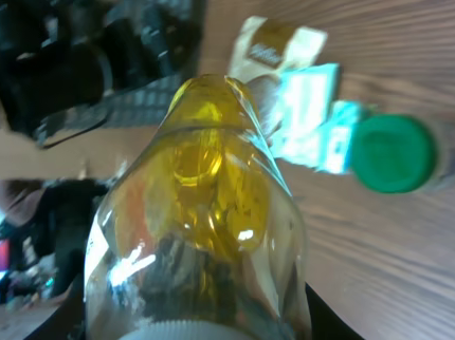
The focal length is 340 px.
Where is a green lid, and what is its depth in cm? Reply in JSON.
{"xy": [393, 139], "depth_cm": 27.3}
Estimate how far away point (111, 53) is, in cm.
33.4
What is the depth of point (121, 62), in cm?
33.8
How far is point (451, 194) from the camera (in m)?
0.308
